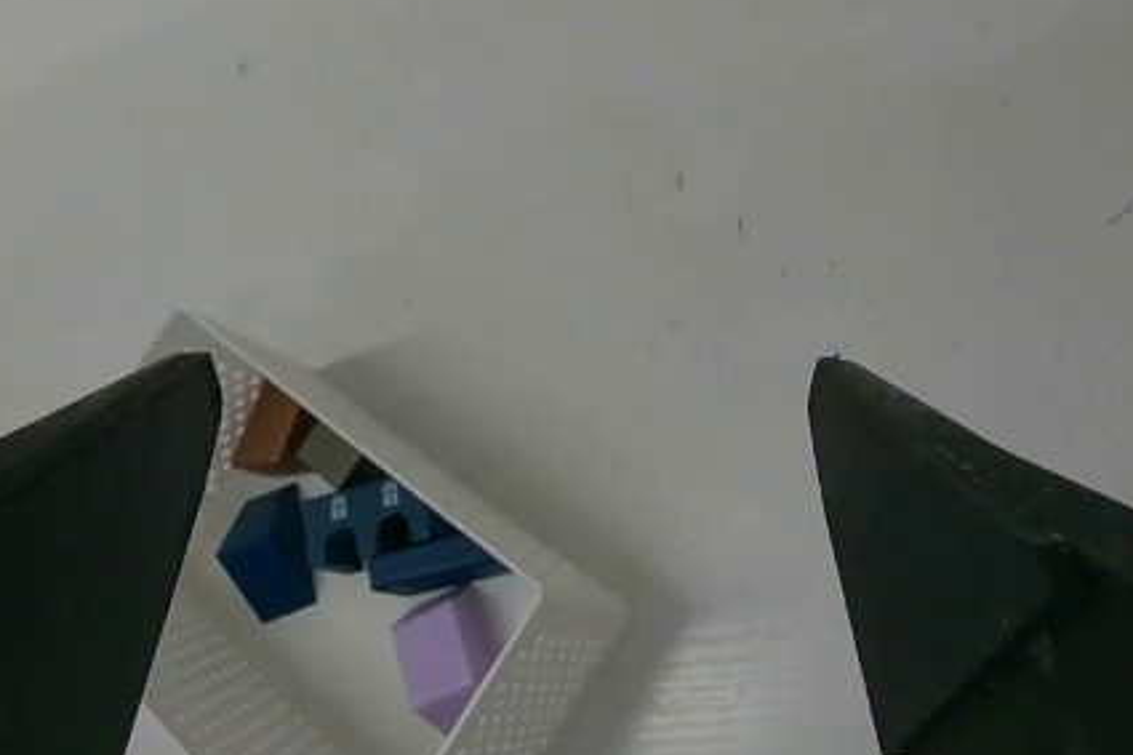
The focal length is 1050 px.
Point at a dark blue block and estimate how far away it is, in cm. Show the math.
Position in the image: (262, 553)
Edge pixels: (254, 500), (274, 621)
Span in pixels = √((274 − 254)² + (621 − 500)²) = 123 px
True span ≈ 5.4 cm
Depth = focal length × true span / span in pixels = 1050 × 5.4 / 123 = 46.1 cm
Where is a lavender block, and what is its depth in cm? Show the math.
Position in the image: (446, 654)
Edge pixels: (404, 681), (496, 641)
Span in pixels = √((496 − 404)² + (681 − 641)²) = 100 px
True span ≈ 3.9 cm
Depth = focal length × true span / span in pixels = 1050 × 3.9 / 100 = 41.0 cm
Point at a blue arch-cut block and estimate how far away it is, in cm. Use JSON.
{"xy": [409, 540], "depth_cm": 44.0}
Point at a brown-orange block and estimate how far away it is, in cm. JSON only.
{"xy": [278, 428], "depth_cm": 46.5}
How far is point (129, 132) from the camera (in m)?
0.62
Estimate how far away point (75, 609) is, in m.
0.11
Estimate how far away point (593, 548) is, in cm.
42.9
